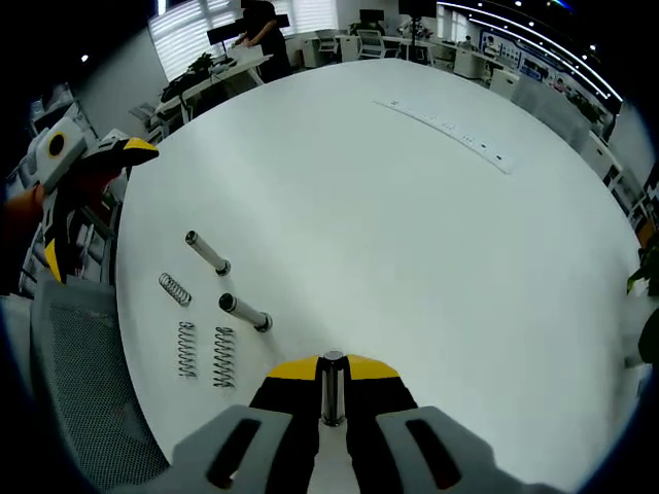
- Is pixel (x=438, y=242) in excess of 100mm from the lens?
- Yes.
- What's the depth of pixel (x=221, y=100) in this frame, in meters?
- 2.079m.
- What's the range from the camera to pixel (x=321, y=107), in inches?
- 14.2in.
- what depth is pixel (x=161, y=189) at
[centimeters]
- 29.5cm.
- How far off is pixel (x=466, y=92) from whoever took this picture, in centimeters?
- 44.0cm.
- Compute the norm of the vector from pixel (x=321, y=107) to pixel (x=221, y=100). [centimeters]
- 290.0cm.
